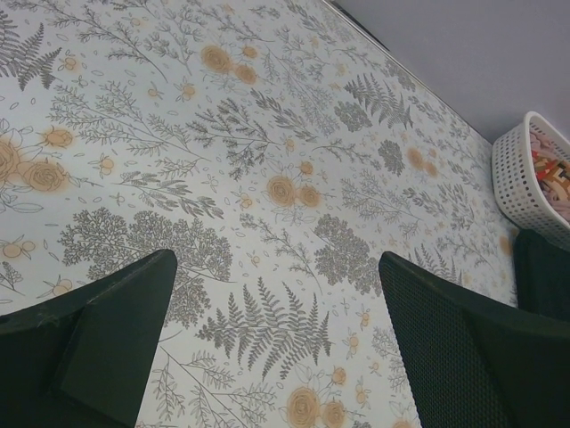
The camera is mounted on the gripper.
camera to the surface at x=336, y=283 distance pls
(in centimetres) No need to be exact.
42 cm, roughly.
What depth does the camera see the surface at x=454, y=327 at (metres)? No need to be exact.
I'd estimate 0.09 m.
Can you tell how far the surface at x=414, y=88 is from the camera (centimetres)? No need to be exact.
Somewhere near 65 cm.
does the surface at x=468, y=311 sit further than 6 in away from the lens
nope
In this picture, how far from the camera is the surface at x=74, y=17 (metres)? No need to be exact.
That's 0.35 m.
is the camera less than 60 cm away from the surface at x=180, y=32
yep
